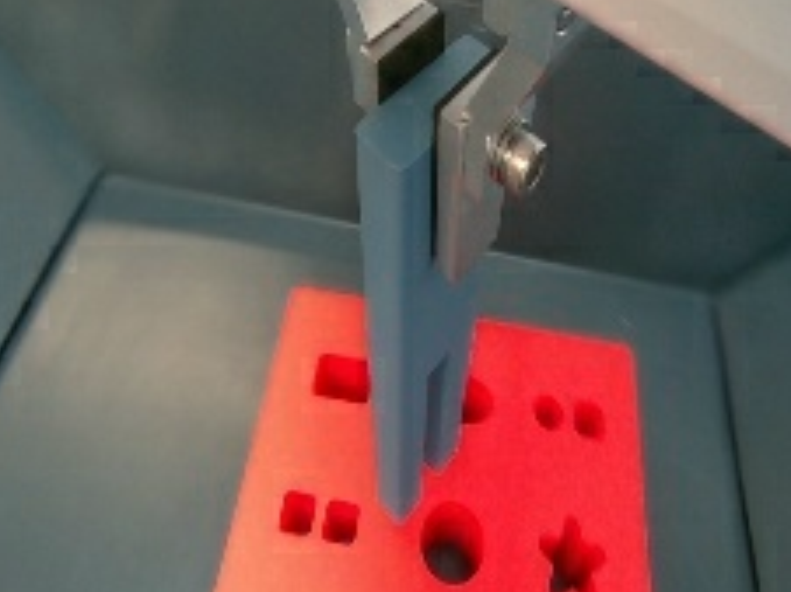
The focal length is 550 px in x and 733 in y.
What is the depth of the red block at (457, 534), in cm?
30.6
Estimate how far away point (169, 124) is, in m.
0.448
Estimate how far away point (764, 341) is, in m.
0.392
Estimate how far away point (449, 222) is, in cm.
12.9
